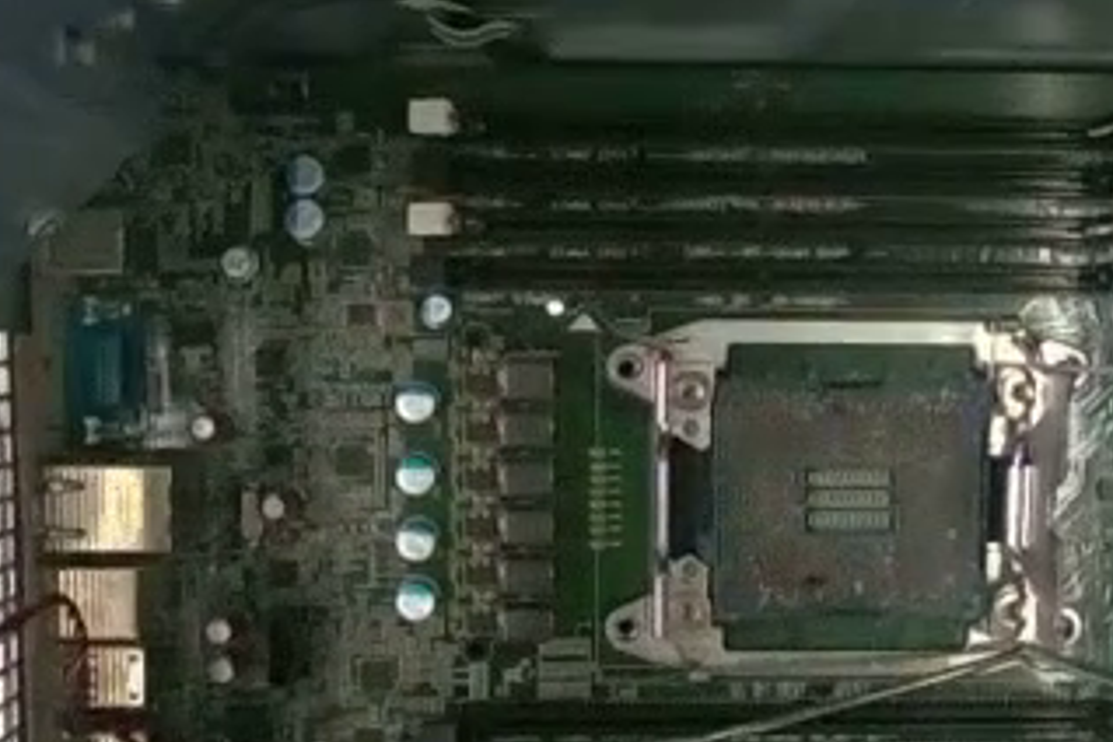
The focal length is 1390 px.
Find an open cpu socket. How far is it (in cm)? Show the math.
Pixel: (848, 491)
Edge pixels: (656, 497), (1051, 497)
Size in pixels = 1051 - 656 = 395 px
Physical size: about 8.4 cm
Distance = focal length * physical size / size in pixels = 1390 * 8.4 / 395 = 29.6 cm
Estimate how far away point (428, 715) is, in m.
0.301
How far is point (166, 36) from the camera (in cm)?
25.0
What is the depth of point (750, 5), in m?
0.243
